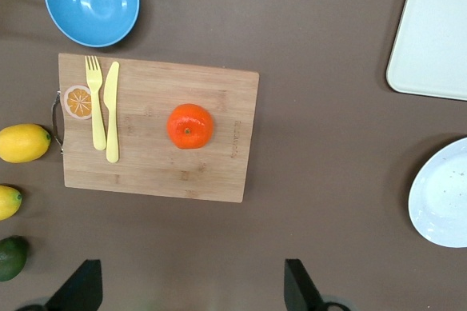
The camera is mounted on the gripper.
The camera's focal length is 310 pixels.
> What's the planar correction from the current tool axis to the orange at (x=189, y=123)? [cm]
Left 2.8 centimeters; up 7.4 centimeters.
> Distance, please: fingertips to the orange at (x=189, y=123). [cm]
Roughly 33.2 centimeters.
